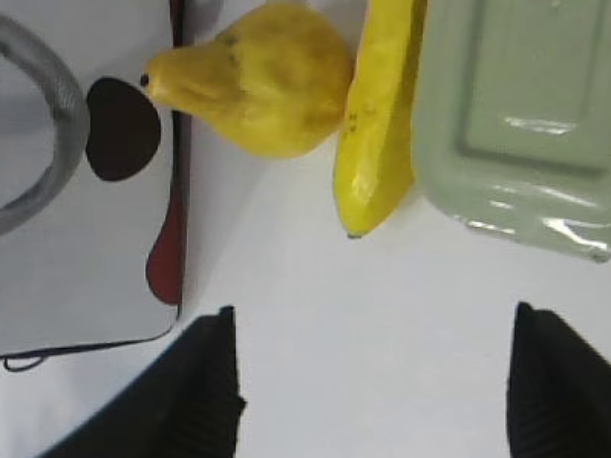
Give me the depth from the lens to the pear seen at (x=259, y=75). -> About 31.7 centimetres
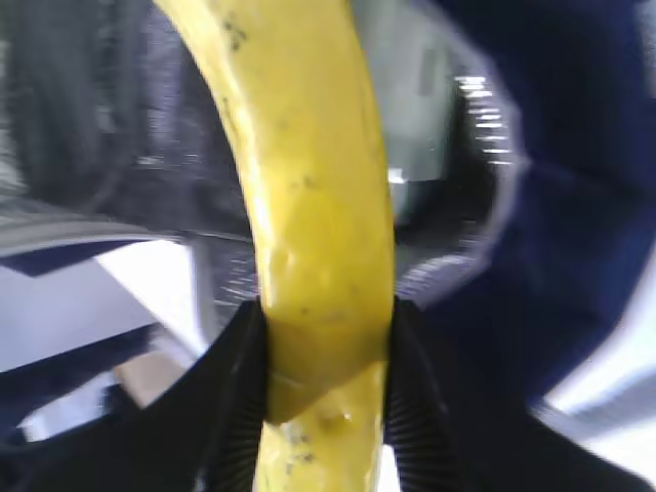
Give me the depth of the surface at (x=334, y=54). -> About 8.5 centimetres
